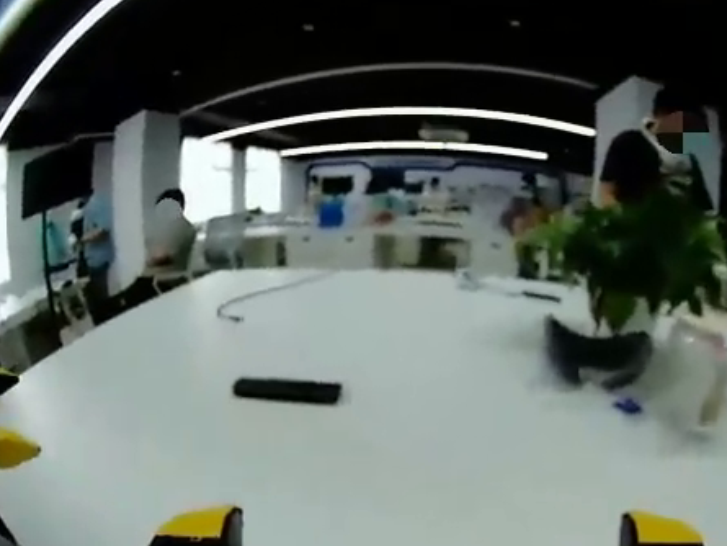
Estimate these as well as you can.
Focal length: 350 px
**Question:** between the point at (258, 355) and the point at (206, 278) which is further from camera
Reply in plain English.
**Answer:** Of the pair the point at (258, 355) and the point at (206, 278), the one farther out is the point at (206, 278).

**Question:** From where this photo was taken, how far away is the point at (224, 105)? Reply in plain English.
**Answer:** In this image, the depth of the point at (224, 105) is roughly 4.007 m.

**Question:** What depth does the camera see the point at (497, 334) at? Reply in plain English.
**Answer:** Relative to the camera, the point at (497, 334) sits at a depth of 0.596 m.

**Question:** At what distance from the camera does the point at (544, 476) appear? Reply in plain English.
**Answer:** The point at (544, 476) appears at a camera distance of 0.247 m.

